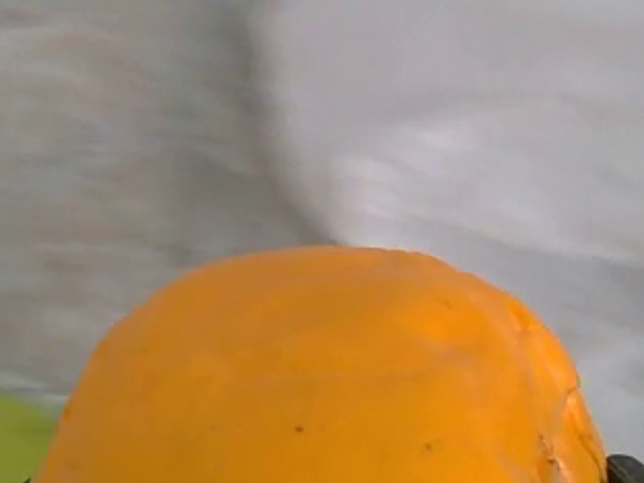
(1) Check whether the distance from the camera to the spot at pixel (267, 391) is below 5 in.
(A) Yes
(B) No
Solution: (A) Yes
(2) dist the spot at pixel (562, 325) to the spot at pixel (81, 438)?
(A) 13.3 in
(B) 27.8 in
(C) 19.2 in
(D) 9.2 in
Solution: (A) 13.3 in
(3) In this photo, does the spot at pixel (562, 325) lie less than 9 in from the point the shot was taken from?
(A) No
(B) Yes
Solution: (A) No
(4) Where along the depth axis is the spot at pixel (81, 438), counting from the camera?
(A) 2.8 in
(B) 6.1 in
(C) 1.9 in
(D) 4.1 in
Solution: (A) 2.8 in
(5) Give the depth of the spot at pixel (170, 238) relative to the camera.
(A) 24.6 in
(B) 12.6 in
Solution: (B) 12.6 in
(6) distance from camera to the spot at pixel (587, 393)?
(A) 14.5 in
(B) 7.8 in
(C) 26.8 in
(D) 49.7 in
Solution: (A) 14.5 in
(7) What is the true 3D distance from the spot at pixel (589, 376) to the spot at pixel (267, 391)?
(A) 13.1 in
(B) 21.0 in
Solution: (A) 13.1 in
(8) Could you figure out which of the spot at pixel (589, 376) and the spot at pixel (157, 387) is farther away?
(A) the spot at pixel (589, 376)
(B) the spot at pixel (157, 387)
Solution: (A) the spot at pixel (589, 376)
